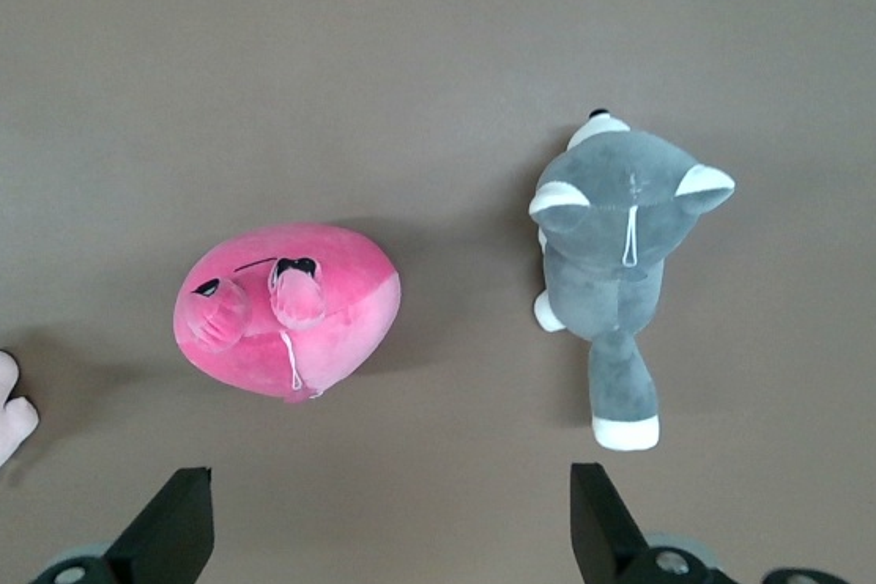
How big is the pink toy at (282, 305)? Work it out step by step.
Physical span ≈ 16.5 cm
Edge pixels: (186, 278), (384, 334)
Apparent span = √((384 - 186)² + (334 - 278)²) = 206 px
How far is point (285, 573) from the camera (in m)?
0.64
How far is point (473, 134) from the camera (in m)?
0.57
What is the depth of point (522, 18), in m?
0.56
